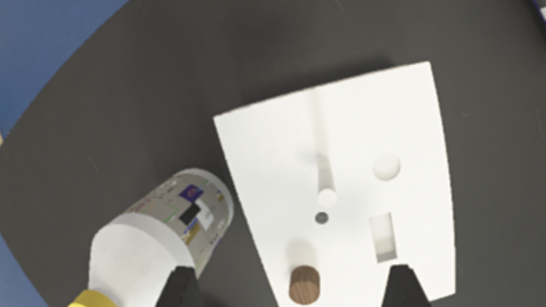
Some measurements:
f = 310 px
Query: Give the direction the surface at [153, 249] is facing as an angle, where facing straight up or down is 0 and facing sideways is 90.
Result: 58 degrees
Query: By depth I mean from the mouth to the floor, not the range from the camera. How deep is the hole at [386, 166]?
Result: 0.004 meters
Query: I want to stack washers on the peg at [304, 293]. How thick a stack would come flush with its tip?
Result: 0.018 meters
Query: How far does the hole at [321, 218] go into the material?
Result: 0.017 meters
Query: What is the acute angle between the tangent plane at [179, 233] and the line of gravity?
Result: 0 degrees
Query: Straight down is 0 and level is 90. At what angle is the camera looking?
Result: 15 degrees
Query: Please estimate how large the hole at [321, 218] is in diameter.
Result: 0.009 meters
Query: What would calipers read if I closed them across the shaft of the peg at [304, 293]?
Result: 0.020 meters
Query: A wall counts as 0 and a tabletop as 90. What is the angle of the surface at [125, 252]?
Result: 33 degrees
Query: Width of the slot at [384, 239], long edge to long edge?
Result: 0.015 meters
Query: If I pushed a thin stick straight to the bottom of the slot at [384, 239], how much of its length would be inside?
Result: 0.011 meters
